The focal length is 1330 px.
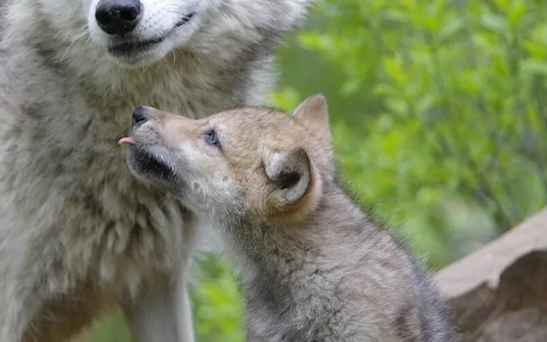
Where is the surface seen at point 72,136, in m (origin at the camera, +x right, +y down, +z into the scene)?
(-0.73, -0.12, 4.81)

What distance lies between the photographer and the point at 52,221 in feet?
15.8

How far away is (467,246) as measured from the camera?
389 inches

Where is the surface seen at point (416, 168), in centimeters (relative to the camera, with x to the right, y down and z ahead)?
(71, -1, 662)

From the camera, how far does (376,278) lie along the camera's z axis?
4154 mm

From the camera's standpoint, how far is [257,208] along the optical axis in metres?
4.21

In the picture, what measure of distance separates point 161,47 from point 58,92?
0.59 meters

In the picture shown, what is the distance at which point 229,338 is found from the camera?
22.4ft

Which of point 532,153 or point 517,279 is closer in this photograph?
point 517,279

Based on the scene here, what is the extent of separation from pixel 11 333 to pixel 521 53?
309 cm

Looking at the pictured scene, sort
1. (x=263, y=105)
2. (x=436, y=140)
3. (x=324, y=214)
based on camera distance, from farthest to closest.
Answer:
(x=436, y=140), (x=263, y=105), (x=324, y=214)

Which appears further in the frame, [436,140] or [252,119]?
[436,140]

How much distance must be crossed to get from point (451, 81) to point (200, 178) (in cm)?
260

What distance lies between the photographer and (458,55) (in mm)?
6759

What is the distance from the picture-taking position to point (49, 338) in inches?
206

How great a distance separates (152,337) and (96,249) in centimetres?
56

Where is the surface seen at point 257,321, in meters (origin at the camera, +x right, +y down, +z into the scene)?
(-0.05, 0.48, 4.27)

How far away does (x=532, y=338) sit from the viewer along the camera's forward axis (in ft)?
17.3

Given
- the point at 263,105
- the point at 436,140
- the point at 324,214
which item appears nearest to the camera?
the point at 324,214

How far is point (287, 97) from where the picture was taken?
6.74 m

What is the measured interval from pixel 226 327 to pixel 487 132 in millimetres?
1670

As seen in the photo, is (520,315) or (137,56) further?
(520,315)

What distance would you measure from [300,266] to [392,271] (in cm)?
30
